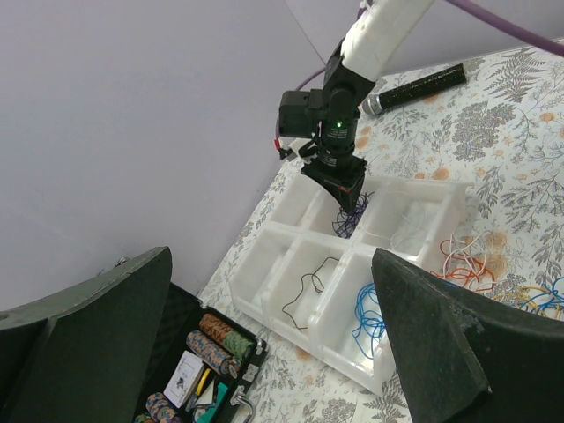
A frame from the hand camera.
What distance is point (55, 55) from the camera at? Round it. about 65 cm
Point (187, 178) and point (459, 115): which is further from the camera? point (187, 178)
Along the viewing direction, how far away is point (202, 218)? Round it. about 88 cm
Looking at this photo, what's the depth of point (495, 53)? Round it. about 73 cm
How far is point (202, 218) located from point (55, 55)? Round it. about 45 cm
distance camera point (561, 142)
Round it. about 54 cm
